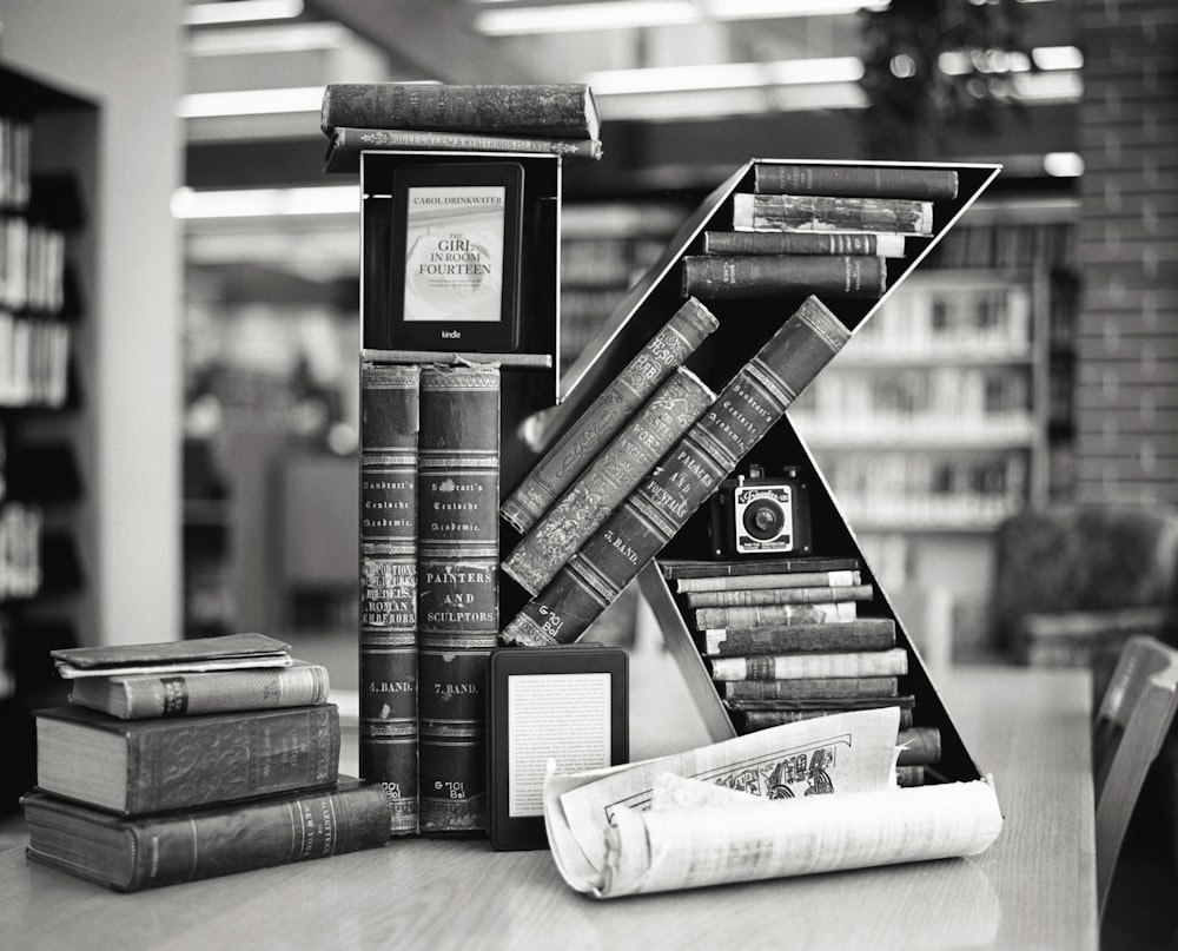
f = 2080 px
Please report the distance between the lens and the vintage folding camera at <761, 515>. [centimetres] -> 186.9 cm.
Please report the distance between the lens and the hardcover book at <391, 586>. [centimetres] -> 172.9 cm.
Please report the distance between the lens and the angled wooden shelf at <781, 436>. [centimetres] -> 189.6 cm.
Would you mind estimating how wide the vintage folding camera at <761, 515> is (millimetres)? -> 91 mm.
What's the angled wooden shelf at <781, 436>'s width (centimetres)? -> 47.4 cm.
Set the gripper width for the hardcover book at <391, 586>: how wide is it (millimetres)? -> 44 mm.
